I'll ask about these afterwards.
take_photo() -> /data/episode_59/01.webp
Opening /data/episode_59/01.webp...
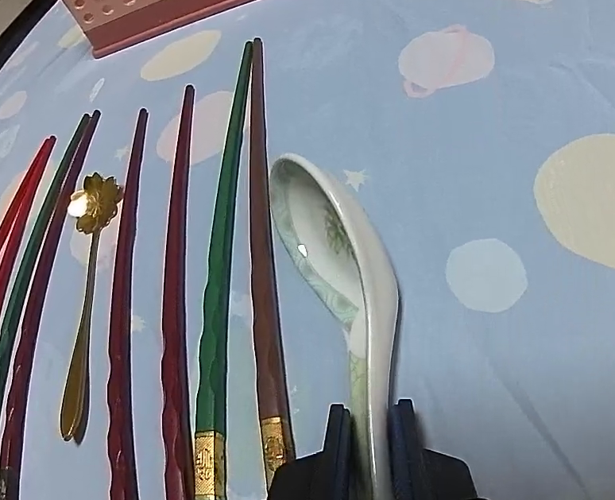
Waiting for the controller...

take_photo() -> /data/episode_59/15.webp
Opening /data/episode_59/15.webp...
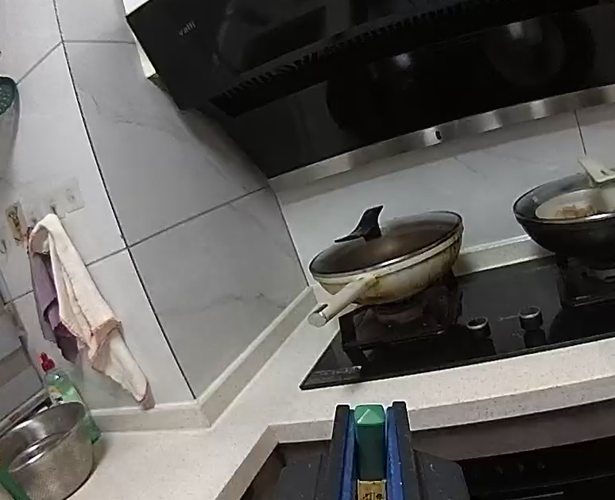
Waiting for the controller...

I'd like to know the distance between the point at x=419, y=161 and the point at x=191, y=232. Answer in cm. About 56.6 centimeters.
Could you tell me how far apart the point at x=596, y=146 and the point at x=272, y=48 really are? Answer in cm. About 75.0 centimeters.
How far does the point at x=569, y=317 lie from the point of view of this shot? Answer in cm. About 74.5 centimeters.
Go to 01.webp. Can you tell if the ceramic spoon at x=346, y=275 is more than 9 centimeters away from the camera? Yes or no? Yes.
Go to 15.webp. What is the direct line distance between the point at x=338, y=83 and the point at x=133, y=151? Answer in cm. About 44.5 centimeters.
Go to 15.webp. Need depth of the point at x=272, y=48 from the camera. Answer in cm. About 86.9 centimeters.
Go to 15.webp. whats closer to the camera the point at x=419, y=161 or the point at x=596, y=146 The point at x=596, y=146.
